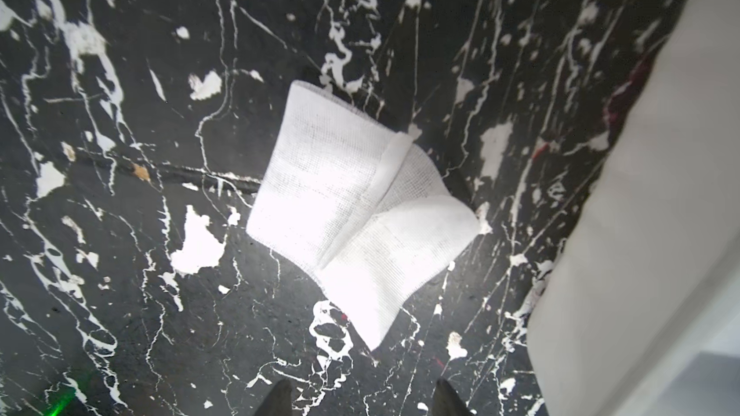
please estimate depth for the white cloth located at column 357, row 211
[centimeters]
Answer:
About 12.9 centimeters
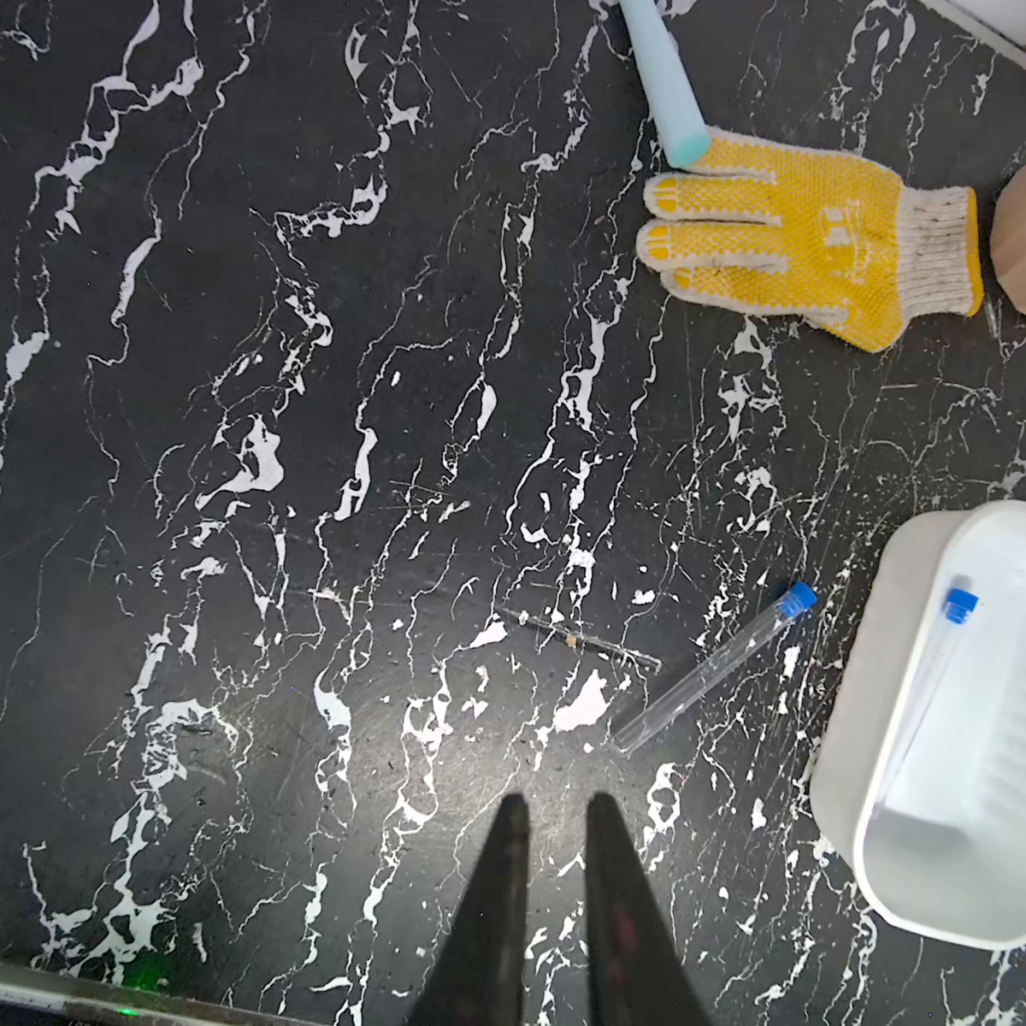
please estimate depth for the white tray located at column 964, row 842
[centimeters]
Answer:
About 40.5 centimeters
